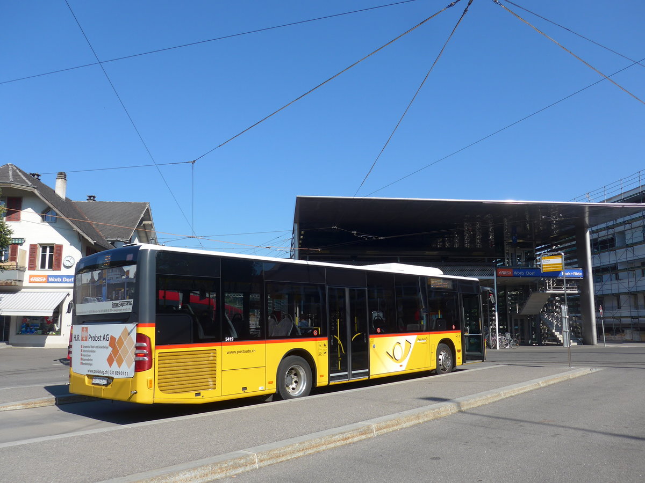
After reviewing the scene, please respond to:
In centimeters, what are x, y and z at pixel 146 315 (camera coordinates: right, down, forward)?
(-265, 111, 830)

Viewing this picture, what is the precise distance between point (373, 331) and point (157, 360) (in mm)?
5928

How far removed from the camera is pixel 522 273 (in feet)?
121

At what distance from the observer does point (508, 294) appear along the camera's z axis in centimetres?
4416

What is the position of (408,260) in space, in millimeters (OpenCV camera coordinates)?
(6927, 1489, 44219)

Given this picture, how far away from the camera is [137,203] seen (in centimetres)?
4541

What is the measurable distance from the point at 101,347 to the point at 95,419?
1.28 metres

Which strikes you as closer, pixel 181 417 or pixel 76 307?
pixel 181 417

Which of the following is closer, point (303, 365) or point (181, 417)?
point (181, 417)

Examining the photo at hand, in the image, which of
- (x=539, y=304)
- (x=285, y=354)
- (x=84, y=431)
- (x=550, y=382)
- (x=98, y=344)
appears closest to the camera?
(x=84, y=431)

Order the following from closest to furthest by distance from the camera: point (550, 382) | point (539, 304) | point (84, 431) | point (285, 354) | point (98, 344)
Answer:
1. point (84, 431)
2. point (98, 344)
3. point (285, 354)
4. point (550, 382)
5. point (539, 304)

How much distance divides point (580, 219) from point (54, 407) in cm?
3297

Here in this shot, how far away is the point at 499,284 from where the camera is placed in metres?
42.0

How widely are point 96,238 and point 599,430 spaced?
112 feet

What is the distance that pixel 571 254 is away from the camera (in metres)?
50.2

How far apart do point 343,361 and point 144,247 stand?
17.5 feet

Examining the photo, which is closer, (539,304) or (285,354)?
(285,354)

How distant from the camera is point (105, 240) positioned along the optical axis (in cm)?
3869

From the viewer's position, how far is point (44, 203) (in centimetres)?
3516

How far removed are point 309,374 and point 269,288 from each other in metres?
2.10

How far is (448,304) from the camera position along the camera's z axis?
1566 centimetres

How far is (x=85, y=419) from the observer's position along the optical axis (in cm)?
916

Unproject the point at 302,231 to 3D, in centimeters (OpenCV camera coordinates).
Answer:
(-139, -74, 3894)
